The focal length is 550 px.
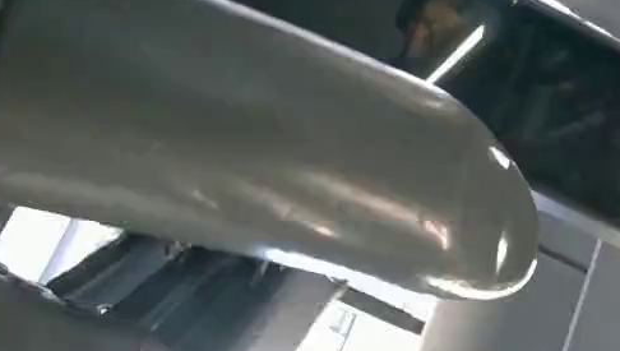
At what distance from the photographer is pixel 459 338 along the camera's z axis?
256.6 cm

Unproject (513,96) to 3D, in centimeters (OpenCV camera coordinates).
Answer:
(16.2, -6.3, 43.4)

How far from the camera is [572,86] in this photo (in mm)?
441

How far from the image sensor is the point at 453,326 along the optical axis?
2.58 metres

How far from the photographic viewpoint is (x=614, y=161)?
0.44m

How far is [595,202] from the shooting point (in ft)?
1.42

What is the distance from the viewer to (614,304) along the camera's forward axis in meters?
2.61

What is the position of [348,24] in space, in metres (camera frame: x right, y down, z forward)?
(0.030, -0.116, 0.425)

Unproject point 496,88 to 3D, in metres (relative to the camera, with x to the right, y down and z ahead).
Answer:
(0.148, -0.069, 0.433)

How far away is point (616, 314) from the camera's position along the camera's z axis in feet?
8.55

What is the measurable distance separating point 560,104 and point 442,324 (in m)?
2.30

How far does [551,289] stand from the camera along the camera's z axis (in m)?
2.69

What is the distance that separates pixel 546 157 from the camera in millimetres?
432
